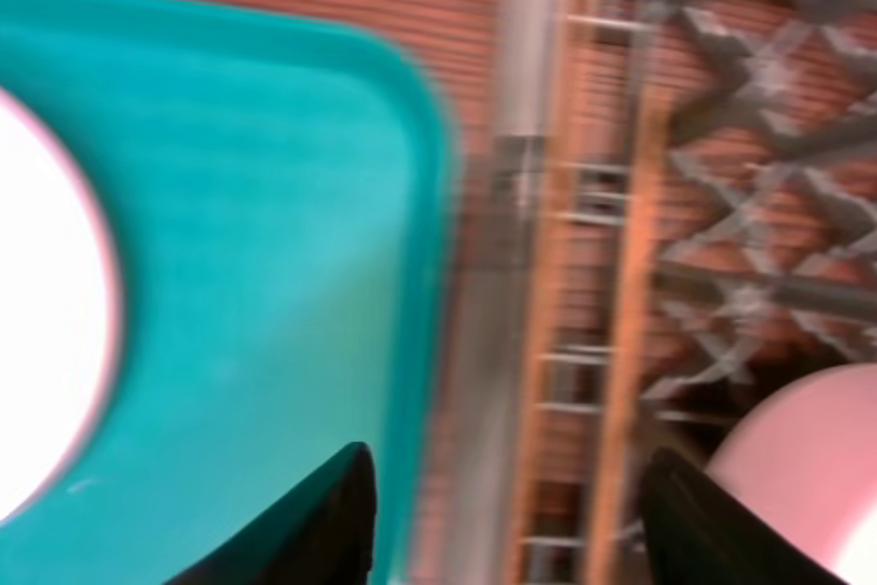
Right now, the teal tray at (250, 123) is 18.2 cm from the gripper tips.
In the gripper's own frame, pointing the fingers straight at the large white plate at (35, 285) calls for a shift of 17.9 cm to the left and 2.3 cm down.
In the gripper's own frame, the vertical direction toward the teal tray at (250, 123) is up.
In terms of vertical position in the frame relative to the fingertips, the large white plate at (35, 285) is further up.
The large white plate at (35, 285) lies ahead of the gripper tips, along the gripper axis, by 11.8 cm.
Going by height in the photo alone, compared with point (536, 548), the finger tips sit higher.
